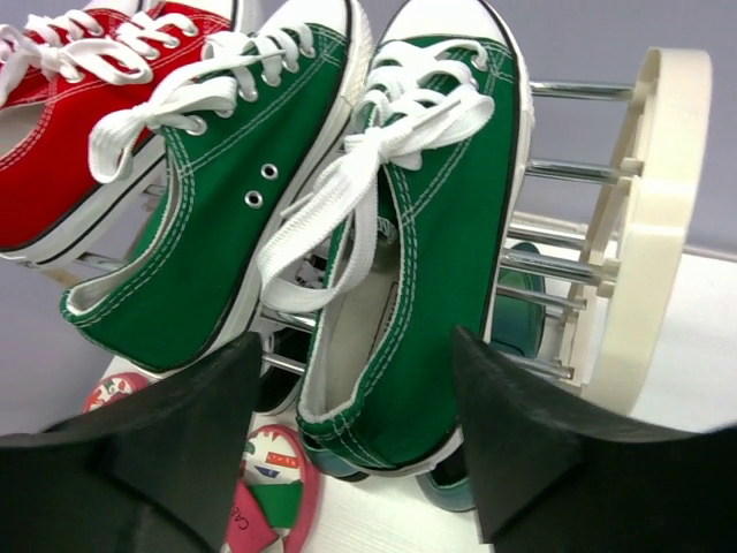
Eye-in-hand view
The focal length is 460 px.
Tell me the gap between the fingertips and the flip-flop at x=278, y=492. Roughly is fine. Say it as you would aloud. -> Forty-one centimetres
Should you shift left or right to be lined up with the green canvas sneaker at x=418, y=196? -> Right
Determine if the end effector, advanced 2 centimetres along its pointing direction, would still be short of the green canvas sneaker at x=418, y=196. -> Yes
